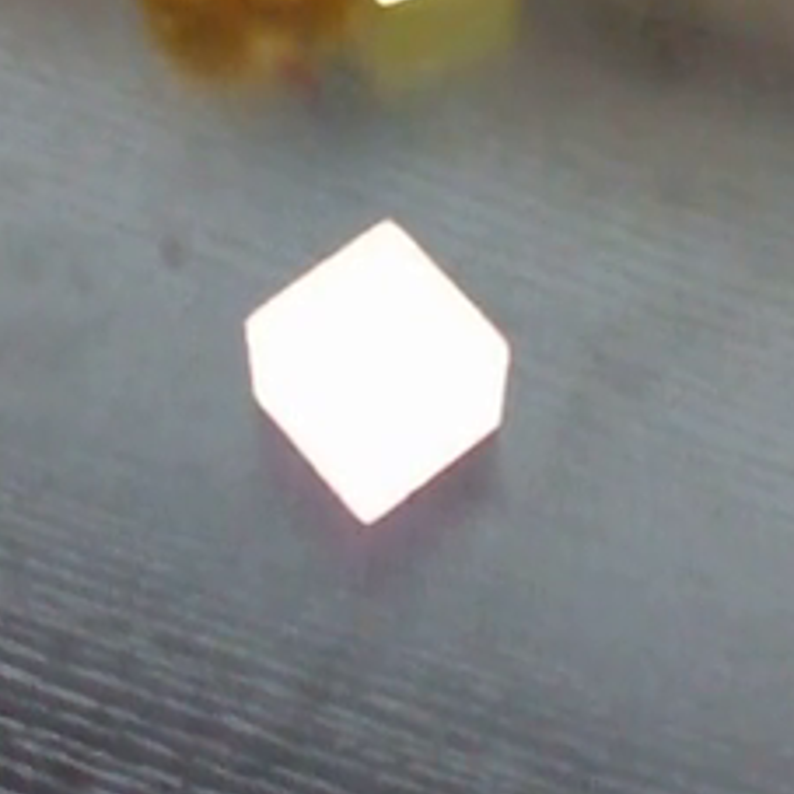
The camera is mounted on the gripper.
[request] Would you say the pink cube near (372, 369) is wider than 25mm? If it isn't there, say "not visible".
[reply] Yes
